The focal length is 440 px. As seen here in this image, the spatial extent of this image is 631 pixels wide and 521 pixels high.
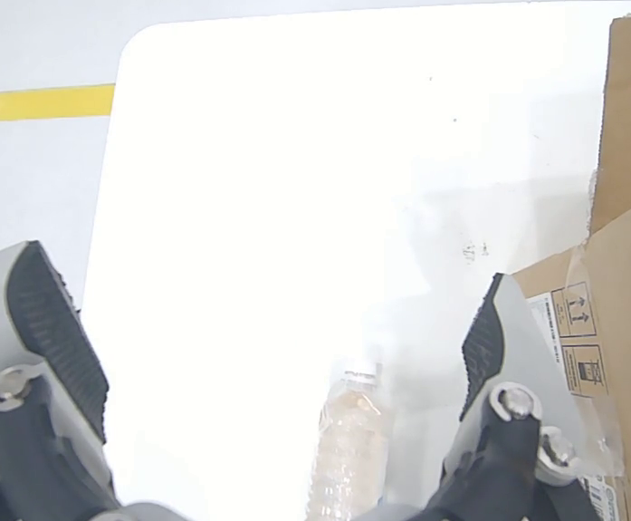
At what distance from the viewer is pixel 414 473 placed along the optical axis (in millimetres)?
400

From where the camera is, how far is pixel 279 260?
1.479ft

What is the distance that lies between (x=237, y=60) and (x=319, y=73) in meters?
0.10

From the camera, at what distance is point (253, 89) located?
0.50 metres

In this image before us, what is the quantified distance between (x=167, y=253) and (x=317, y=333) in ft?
0.60

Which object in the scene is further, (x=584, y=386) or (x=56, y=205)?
(x=56, y=205)

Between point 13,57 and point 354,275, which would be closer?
point 354,275

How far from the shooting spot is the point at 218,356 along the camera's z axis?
0.43 m

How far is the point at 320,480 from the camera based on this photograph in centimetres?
37.9

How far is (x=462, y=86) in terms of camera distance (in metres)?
0.48

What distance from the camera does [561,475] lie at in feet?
0.28

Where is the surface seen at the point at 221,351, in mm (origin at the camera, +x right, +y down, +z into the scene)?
(-95, 91, 430)

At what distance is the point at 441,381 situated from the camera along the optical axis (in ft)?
1.37

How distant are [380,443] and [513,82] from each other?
39.6 cm

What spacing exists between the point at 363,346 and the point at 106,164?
1.172 feet

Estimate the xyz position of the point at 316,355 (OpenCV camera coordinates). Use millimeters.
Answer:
(1, 93, 427)

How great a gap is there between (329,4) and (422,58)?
0.91m

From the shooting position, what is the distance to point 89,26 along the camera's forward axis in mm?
1248

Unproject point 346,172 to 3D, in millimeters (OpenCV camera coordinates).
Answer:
(33, -95, 473)

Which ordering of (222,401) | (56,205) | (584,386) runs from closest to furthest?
(584,386)
(222,401)
(56,205)

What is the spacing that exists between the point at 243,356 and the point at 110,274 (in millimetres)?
172

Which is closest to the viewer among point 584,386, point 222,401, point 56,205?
point 584,386

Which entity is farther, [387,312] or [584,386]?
[387,312]
